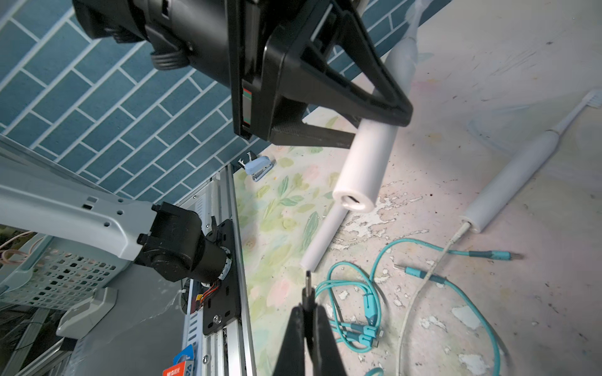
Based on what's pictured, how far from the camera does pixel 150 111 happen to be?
19.11 inches

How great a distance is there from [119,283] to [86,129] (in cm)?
37.3

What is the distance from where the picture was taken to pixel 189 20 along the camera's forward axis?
0.11 metres

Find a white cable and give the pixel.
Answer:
(412, 301)

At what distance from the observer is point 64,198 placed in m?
0.24

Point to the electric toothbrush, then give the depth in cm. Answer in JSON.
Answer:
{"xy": [364, 163], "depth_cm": 12.0}

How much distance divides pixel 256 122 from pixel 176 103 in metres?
0.47

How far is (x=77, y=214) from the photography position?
0.24m

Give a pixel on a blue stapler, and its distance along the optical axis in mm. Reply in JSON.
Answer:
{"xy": [260, 165], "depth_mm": 490}

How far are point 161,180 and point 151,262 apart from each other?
1.228ft

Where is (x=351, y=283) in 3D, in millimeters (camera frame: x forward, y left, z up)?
(259, -58, -101)

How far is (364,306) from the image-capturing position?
0.25 m

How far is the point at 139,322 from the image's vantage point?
0.45 m

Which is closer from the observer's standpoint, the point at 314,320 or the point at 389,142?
the point at 314,320

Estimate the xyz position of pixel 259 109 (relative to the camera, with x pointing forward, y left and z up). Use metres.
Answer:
(0.129, 0.027, 0.048)

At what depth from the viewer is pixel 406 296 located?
0.778 ft

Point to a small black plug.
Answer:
(307, 281)

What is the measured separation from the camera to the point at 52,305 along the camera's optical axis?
1.740ft

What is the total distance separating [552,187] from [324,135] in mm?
264

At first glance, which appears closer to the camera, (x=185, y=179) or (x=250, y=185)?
(x=250, y=185)

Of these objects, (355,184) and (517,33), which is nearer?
(355,184)
